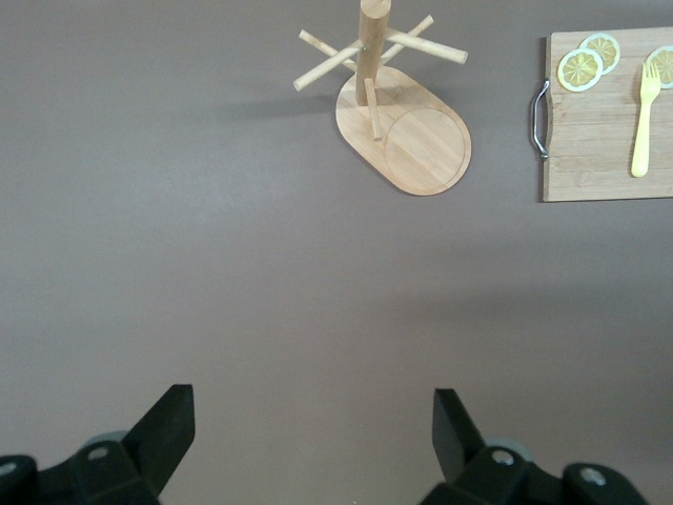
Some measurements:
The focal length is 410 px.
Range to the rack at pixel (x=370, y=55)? 40.0 cm
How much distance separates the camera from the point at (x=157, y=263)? 63.8 cm
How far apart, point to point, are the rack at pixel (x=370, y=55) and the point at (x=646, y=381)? 65.8 cm
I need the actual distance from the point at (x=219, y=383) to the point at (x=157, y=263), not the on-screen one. 21.7 cm
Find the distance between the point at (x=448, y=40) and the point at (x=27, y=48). 62.3 cm
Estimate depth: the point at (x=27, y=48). 60.3 cm
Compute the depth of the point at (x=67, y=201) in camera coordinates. 62.9 cm
